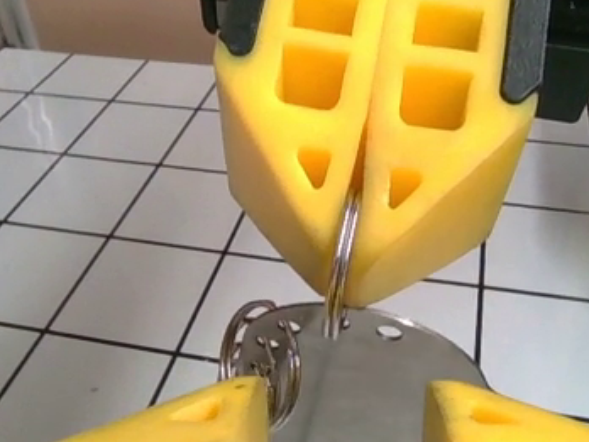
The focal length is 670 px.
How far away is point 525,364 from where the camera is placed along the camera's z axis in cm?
44.0

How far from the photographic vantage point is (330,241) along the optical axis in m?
0.096

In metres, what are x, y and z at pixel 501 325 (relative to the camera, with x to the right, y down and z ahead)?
(0.145, 0.073, 0.465)

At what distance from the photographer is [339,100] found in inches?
3.96

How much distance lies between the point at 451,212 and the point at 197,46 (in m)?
0.794

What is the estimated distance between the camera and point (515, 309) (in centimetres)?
47.6

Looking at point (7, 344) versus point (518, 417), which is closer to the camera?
point (518, 417)

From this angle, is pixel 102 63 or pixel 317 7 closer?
pixel 317 7

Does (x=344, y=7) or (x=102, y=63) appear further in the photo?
(x=102, y=63)

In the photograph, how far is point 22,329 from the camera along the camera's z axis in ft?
1.623

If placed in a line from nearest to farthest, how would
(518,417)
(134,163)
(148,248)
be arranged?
(518,417)
(148,248)
(134,163)

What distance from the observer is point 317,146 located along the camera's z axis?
99 mm

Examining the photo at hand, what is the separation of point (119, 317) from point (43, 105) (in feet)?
1.099

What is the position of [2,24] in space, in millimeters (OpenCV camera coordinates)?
(-380, -256, 874)

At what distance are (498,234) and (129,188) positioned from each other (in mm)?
324

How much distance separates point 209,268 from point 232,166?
418 mm

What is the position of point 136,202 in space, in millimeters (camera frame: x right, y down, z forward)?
(-137, -17, 595)

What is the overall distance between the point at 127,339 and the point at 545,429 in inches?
17.10

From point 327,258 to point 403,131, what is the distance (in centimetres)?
2.2

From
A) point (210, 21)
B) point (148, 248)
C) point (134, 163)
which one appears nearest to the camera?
point (210, 21)

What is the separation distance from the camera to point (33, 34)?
2.930 feet

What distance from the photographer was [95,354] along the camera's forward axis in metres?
0.473

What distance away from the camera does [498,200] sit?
110mm
